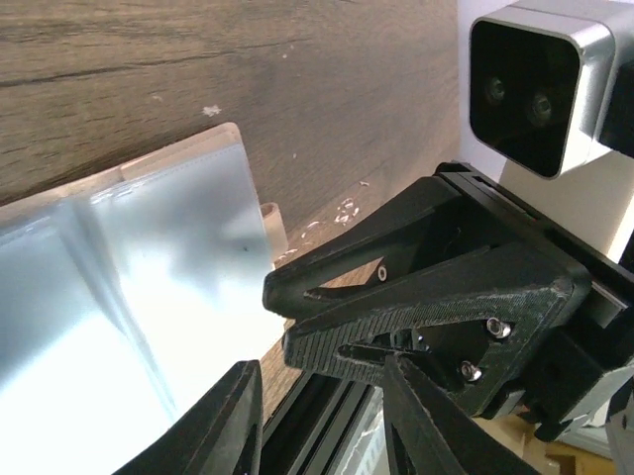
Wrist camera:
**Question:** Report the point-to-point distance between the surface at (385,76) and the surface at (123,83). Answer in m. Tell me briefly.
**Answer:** 0.23 m

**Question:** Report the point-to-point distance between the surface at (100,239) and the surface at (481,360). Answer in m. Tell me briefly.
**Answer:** 0.12 m

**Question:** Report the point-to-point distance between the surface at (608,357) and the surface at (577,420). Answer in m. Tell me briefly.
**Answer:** 0.03 m

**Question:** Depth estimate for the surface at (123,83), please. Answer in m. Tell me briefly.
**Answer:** Looks like 0.12 m.

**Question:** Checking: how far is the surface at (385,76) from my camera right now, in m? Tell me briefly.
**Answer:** Roughly 0.31 m from the viewpoint.

